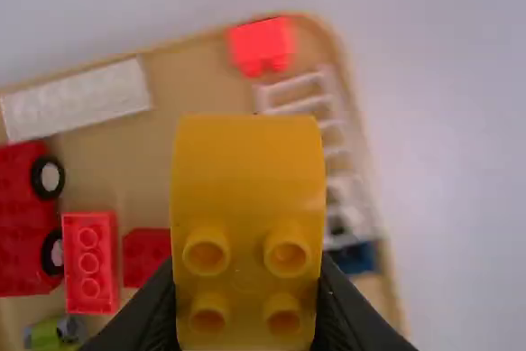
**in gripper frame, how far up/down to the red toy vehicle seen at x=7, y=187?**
Down: 42 mm.

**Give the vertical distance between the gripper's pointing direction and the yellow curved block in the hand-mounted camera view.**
Up: 27 mm.

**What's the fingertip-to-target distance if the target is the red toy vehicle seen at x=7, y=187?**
181 mm.

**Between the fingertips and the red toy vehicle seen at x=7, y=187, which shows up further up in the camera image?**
The red toy vehicle seen at x=7, y=187.

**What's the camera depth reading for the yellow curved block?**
77 mm.

